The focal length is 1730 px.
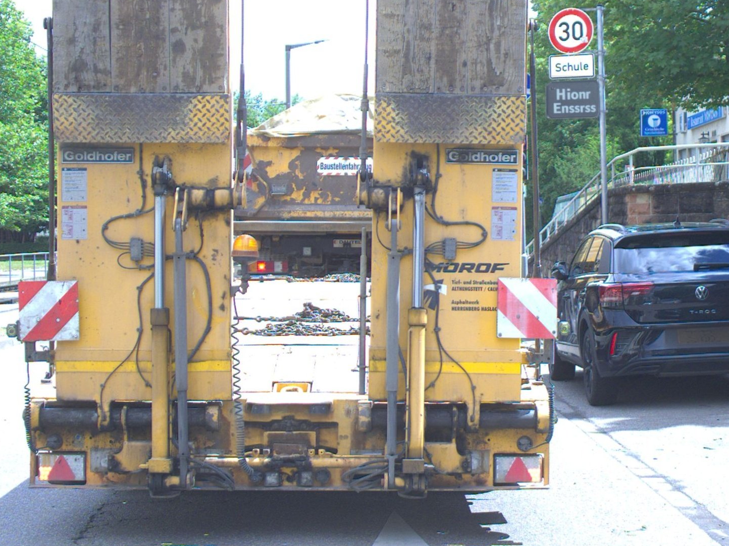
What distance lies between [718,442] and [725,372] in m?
2.19

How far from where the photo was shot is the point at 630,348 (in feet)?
47.5

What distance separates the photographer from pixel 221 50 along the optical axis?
808 centimetres

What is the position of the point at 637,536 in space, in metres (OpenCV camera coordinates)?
(1.36, 1.30, 8.60)

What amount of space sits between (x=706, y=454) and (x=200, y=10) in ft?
18.1

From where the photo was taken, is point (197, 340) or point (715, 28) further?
point (715, 28)

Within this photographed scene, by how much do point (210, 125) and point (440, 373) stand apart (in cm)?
161

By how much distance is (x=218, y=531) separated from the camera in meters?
8.86

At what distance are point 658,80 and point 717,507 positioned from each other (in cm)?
1672

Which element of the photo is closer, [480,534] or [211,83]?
[211,83]

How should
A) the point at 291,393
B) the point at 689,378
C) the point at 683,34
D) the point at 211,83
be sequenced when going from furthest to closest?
the point at 683,34
the point at 689,378
the point at 291,393
the point at 211,83

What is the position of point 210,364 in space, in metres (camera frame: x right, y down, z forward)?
(-0.73, 0.43, 8.22)

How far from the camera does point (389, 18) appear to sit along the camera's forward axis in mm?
8113

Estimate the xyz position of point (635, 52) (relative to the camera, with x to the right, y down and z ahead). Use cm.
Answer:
(393, -318, 2503)

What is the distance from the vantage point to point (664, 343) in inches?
567

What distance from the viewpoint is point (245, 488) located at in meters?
8.35

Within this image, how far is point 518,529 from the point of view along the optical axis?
878 cm

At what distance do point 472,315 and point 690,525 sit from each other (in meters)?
1.69

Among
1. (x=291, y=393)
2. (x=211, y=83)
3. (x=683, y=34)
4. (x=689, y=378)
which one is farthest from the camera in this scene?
(x=683, y=34)

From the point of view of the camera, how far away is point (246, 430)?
8.26 metres

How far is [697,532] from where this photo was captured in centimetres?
886

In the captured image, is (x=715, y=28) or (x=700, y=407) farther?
(x=715, y=28)

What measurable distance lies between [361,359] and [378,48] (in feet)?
6.52
